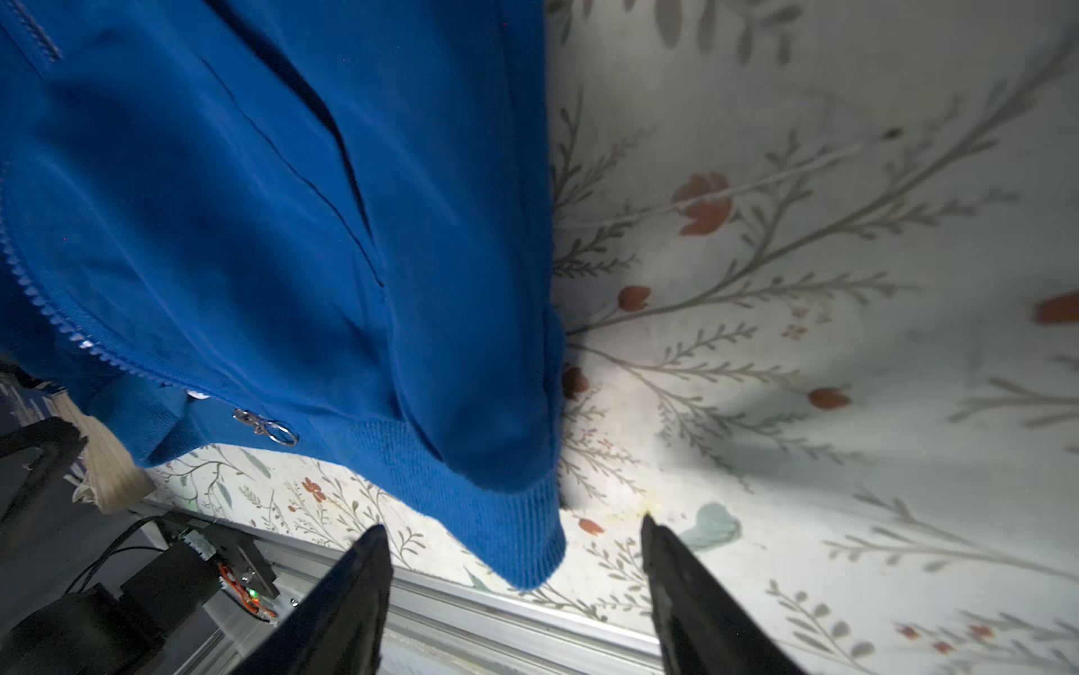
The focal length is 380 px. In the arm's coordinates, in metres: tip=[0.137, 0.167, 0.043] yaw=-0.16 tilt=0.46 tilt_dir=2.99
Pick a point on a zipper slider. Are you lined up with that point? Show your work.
Zipper slider: pixel (264, 427)
Going straight down, the gripper lands at: (575, 454)
Error right in the picture ≈ -0.165 m
Error up in the picture ≈ -0.043 m (measured parallel to the ground, though from here the point appears above the landing spot)
Picture right, in the arm's axes = (cos(yaw), sin(yaw)) = (cos(-0.16), sin(-0.16)) = (0.987, -0.159)
Picture up, in the arm's axes = (-sin(yaw), cos(yaw)) = (0.159, 0.987)
Move = error right × picture right + error up × picture up = -0.165 × (0.987, -0.159) + (-0.043) × (0.159, 0.987) = (-0.170, -0.016) m
New position = tip + move = (0.137, 0.167) + (-0.170, -0.016) = (-0.033, 0.151) m
Length of the move = √((-0.170)² + (-0.016)²) = 0.171 m
Lined up (within 0.02 m)? 0.171 ≥ 0.02, so no
